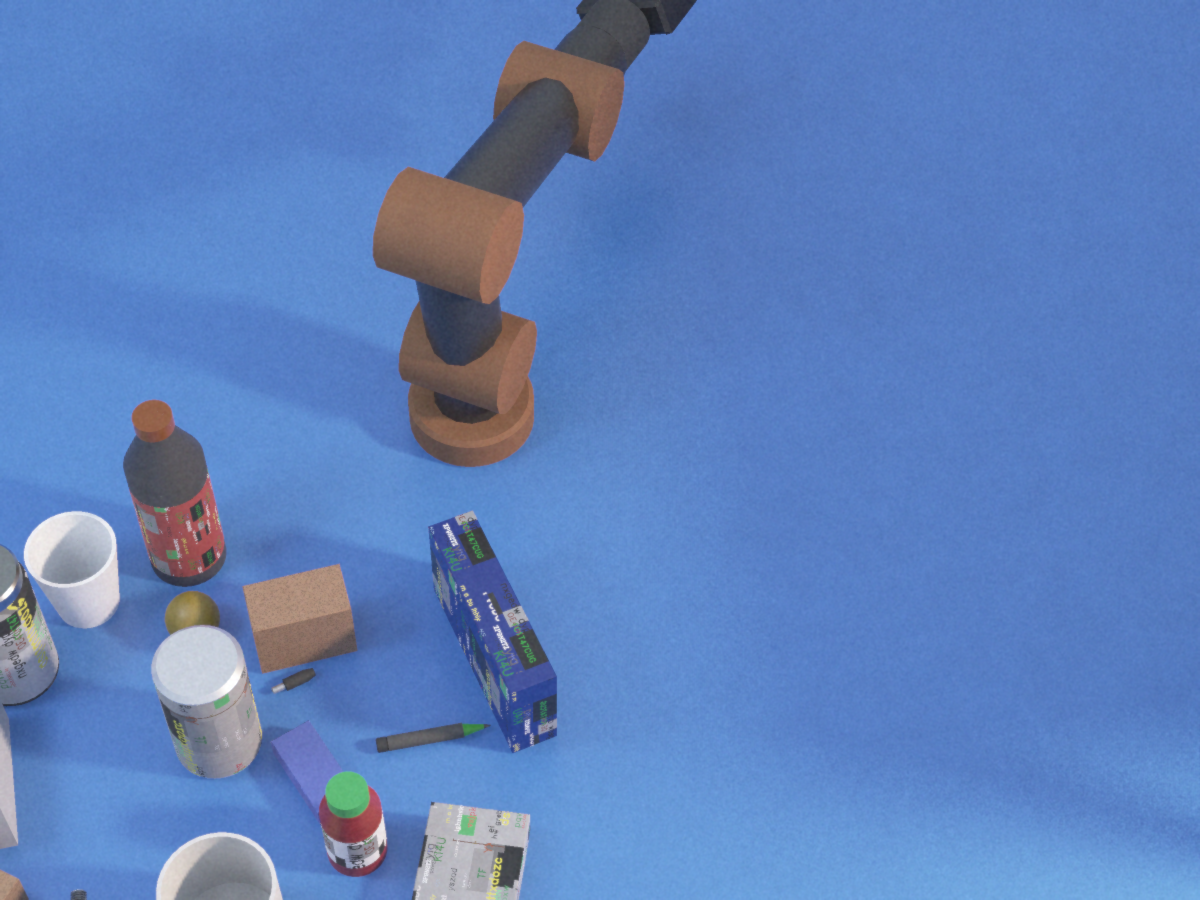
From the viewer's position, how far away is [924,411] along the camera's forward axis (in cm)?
178.5

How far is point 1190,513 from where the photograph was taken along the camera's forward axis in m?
1.727

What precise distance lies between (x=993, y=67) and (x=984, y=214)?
19.8cm

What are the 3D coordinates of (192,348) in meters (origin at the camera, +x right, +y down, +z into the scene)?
(-0.356, -0.089, 1.813)

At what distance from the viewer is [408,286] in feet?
6.099

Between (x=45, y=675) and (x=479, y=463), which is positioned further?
(x=479, y=463)

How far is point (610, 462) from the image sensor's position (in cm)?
174.8

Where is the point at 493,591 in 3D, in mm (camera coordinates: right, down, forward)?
(-80, 107, 1561)

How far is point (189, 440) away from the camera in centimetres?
157.1

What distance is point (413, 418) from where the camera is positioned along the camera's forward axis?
1.733 metres

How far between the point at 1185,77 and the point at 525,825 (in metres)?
1.034

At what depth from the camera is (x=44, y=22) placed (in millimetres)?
2053

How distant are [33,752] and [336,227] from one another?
0.572 meters

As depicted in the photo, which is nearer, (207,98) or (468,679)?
(468,679)

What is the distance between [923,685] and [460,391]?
17.17 inches

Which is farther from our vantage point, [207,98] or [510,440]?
[207,98]

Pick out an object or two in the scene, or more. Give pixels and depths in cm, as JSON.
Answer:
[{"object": "plug", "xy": [294, 680], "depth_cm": 160.9}, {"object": "marker", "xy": [426, 736], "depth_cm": 158.0}]

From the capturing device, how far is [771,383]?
1801 millimetres
